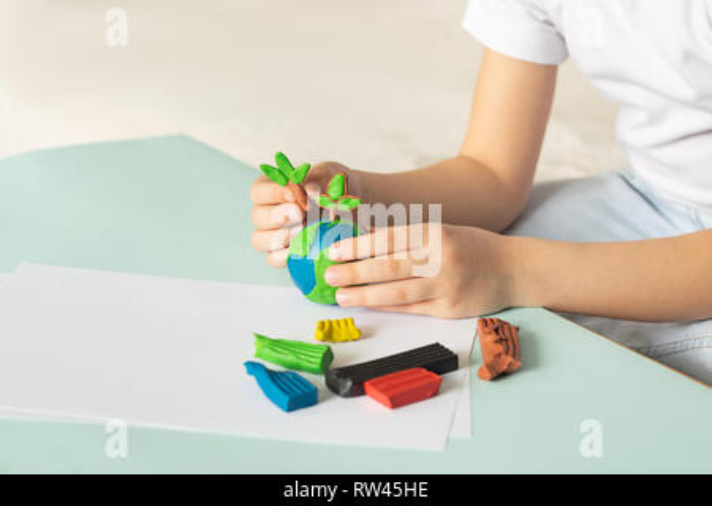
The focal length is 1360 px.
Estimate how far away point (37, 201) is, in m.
1.02
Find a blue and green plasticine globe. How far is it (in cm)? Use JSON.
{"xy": [317, 258], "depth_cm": 87.7}
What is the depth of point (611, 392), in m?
0.79
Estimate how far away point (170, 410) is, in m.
0.76
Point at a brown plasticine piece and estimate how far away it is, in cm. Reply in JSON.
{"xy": [497, 348], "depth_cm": 81.2}
